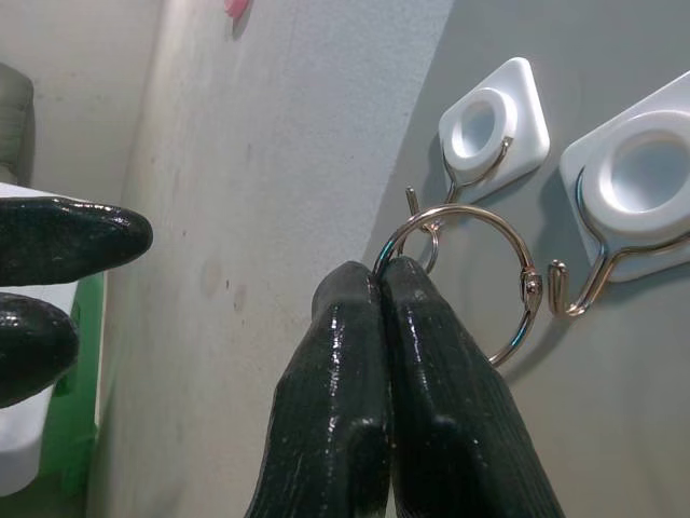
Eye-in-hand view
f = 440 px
Prompt: In this picture, how far from the camera is the spot at pixel x=183, y=366?
Response: 45.2 cm

Prompt: I'm checking: the spot at pixel x=298, y=268 further than 52 cm from the camera?
Response: No

Prompt: What depth does the camera see the spot at pixel x=206, y=435 at?
Response: 35.8 cm

Prompt: In terms of depth, which comes first from the camera: the spot at pixel x=429, y=503 or the spot at pixel x=223, y=463?
Response: The spot at pixel x=429, y=503

Prompt: What's the camera's distance to the spot at pixel x=688, y=365?
Response: 9.6 cm

Prompt: how far apart the spot at pixel x=206, y=435 and the spot at pixel x=198, y=219
Response: 22.8 cm

Prompt: depth from camera for the spot at pixel x=198, y=219
Response: 48.0 cm

